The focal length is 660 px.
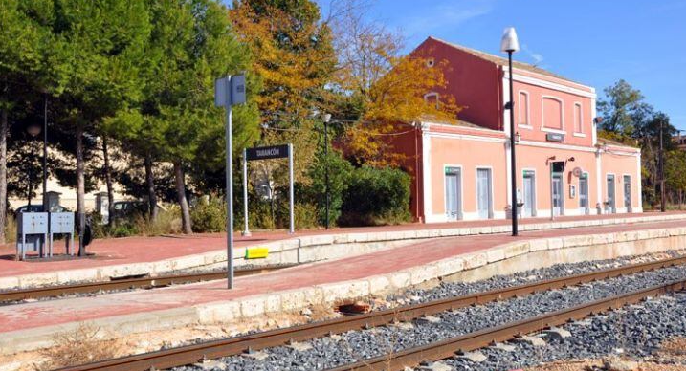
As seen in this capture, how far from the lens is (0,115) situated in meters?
20.1

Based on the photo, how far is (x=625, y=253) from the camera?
62.6 feet

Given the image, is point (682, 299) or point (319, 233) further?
point (319, 233)

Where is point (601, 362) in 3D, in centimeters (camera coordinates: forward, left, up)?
(644, -252, -173)

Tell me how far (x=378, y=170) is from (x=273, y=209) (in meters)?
5.76

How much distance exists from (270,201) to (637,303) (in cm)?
1732

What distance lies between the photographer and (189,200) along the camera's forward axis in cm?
2704

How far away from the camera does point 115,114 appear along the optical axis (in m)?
20.0

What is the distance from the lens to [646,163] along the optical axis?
62490 mm

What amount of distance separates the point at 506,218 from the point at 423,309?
25.9 meters

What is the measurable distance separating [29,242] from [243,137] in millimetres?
8405

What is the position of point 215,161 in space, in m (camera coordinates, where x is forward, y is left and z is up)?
(22.58, 4.34, 0.83)

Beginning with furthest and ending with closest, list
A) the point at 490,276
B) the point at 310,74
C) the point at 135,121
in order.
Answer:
the point at 310,74
the point at 135,121
the point at 490,276

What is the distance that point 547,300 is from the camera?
10.8 meters

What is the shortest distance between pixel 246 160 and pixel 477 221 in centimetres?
1364

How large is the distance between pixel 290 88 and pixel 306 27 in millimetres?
3584

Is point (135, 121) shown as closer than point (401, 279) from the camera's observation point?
No

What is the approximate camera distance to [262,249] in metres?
12.3

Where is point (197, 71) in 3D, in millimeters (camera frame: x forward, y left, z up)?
(21877, 4804, 3777)

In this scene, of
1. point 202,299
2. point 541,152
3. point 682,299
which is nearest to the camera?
point 202,299

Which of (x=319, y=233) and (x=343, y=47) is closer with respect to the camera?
(x=319, y=233)

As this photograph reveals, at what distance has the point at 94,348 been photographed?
21.8 ft

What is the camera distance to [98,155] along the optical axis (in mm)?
25832
